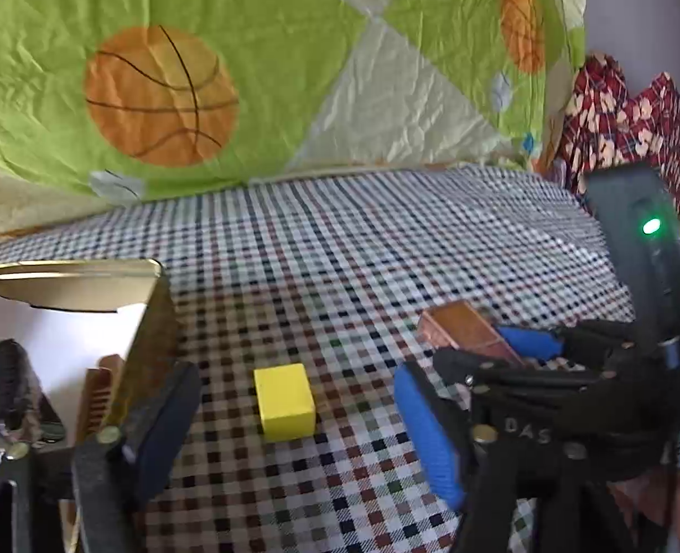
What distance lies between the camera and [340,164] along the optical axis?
41.5 cm

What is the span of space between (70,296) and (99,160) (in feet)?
0.543

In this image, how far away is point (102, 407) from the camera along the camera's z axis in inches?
5.21

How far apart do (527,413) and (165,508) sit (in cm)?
15.9

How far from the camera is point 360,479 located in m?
0.143

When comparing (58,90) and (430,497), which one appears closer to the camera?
(430,497)

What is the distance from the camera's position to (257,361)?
196 mm

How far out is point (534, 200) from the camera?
1.433ft

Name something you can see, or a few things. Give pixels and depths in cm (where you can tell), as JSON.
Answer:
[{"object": "gold tray", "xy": [151, 322], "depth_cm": 15.4}, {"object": "brown comb", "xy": [98, 388], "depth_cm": 13.9}, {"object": "black brush", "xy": [4, 388]}, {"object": "yellow block", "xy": [285, 402], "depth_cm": 14.5}]

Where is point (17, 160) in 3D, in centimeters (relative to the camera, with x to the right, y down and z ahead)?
(-33.4, -12.7, 21.8)

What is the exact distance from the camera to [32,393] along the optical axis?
11.4cm

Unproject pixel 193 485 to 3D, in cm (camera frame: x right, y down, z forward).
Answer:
(-6.6, 10.1, 12.8)

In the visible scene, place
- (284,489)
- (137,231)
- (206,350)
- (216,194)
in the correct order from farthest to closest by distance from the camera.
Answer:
(216,194) → (137,231) → (206,350) → (284,489)

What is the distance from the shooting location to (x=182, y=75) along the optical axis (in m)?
0.260

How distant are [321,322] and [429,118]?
13.60 inches

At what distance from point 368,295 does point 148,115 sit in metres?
0.269

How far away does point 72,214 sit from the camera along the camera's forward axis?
301 mm

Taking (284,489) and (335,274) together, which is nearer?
(284,489)
